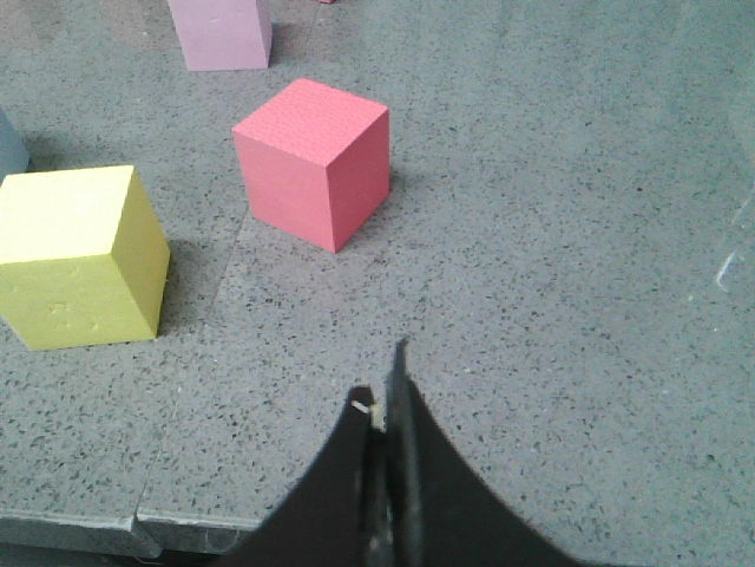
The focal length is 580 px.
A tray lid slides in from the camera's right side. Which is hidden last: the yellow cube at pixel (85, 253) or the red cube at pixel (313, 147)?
the yellow cube
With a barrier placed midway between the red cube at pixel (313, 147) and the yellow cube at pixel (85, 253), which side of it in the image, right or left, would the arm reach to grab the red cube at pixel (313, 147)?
right
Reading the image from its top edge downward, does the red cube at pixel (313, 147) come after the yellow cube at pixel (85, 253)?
no
